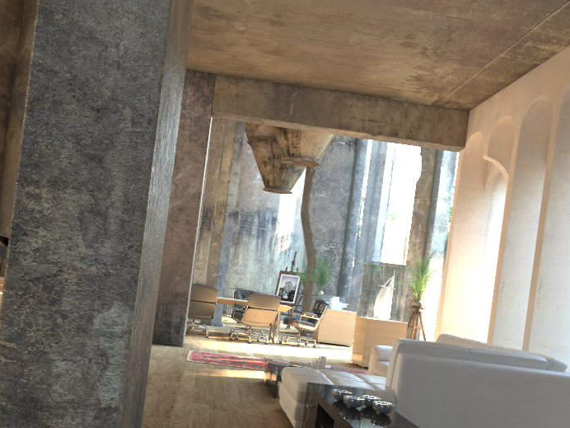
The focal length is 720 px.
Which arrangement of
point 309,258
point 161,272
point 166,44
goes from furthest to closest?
point 309,258
point 161,272
point 166,44

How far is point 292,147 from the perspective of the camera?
48.9 ft

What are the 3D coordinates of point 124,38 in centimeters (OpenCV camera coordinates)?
(-55, -59, 253)

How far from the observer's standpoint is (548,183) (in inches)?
307

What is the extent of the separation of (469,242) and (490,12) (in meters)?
4.10

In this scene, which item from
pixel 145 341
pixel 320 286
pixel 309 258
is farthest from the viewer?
pixel 309 258

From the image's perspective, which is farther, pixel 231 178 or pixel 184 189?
pixel 231 178

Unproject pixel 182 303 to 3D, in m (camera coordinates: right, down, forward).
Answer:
(-1.44, 1.24, 10.03)

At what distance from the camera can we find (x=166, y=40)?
256cm

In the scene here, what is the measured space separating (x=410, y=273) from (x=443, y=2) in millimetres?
53060

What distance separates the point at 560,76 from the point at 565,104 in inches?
13.4

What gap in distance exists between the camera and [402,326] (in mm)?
10327

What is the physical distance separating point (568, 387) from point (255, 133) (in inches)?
594

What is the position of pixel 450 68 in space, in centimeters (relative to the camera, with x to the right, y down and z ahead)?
(198, -172, 903)

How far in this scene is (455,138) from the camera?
1066 cm

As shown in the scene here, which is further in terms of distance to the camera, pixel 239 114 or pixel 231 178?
pixel 231 178

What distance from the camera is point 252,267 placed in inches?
932

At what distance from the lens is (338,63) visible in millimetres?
9311

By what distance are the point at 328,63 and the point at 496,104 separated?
226 cm

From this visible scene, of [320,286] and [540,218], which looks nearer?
[540,218]

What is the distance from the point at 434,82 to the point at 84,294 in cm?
786

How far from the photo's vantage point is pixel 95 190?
8.11 ft

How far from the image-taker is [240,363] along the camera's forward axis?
8755 mm
